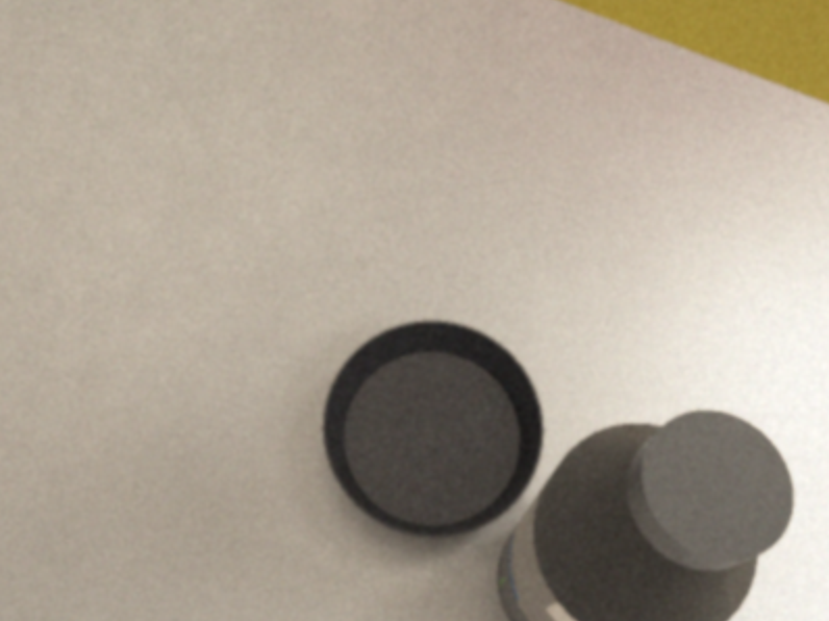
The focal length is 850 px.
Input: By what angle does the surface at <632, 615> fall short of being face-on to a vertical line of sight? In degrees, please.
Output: 68
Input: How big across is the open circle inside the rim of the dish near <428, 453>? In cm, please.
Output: 8.4
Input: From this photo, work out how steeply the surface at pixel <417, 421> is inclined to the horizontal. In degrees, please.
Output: 0
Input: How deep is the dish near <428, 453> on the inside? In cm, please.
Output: 1.8
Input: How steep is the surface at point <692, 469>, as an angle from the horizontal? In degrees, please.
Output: 0
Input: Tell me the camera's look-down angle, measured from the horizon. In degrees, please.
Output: 67
